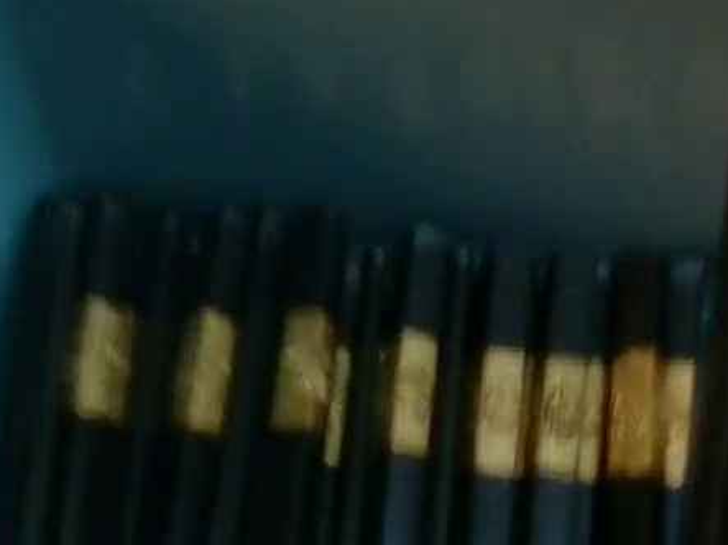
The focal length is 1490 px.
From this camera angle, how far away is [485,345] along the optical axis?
232 millimetres

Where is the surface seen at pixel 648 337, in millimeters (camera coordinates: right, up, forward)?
(42, -10, 233)

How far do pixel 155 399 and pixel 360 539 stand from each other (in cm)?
3.7

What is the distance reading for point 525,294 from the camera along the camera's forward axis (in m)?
0.237

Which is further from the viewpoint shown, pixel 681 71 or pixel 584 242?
pixel 584 242

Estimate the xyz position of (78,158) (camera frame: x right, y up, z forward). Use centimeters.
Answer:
(-4.6, 1.9, 23.7)

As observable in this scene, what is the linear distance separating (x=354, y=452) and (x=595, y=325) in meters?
0.043

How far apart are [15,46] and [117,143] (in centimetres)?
2.3

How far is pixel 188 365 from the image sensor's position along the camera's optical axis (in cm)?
22.6

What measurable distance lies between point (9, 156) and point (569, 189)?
0.286 feet

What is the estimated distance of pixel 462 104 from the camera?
8.73 inches

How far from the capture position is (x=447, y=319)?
0.235 meters

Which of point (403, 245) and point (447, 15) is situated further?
point (403, 245)

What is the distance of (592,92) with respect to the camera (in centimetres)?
21.8

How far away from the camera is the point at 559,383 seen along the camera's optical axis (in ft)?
0.751

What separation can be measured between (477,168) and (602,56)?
29mm

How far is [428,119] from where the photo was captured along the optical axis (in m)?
0.224

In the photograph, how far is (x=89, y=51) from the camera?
21.9cm

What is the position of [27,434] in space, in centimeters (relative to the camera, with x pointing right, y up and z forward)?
(-5.1, -2.5, 22.2)

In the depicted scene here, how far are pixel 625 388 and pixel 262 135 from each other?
0.066 meters
